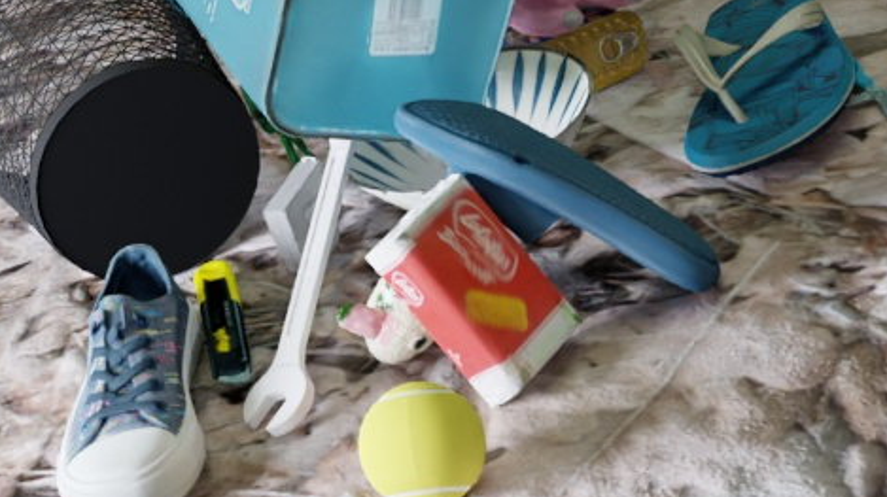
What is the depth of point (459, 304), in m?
0.954
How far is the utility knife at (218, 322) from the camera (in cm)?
111.2
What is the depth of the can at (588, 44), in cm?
132.0
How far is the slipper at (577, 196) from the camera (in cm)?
102.0
